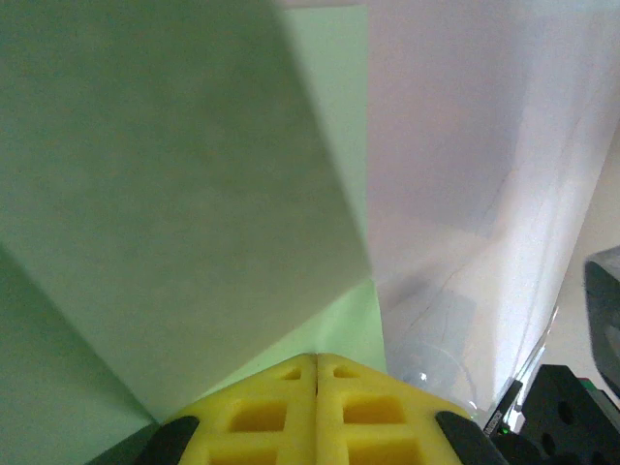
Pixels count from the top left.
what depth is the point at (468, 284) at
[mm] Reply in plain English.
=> The camera is 178 millimetres from the point at (468, 284).
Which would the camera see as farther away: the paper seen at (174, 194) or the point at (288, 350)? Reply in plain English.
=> The more distant is the point at (288, 350).
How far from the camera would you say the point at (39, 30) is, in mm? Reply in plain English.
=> I'd say 37 millimetres.
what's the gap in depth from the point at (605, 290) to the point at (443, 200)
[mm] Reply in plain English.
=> Depth difference is 41 millimetres.
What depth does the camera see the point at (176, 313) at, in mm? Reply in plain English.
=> About 60 millimetres from the camera.
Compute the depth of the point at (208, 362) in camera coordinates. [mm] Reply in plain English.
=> Estimated at 68 millimetres.
